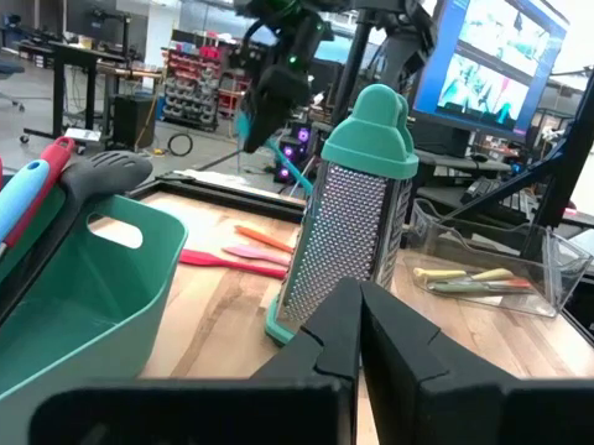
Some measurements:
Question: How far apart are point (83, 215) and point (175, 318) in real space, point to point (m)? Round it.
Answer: About 0.12 m apart.

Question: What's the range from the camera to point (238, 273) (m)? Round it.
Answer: 0.48 m.

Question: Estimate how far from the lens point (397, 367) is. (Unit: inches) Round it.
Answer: Its depth is about 3 in.

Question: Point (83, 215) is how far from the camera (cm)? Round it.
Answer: That's 36 cm.

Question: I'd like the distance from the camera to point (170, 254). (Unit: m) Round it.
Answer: About 0.33 m.

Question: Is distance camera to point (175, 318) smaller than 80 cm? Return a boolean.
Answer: True

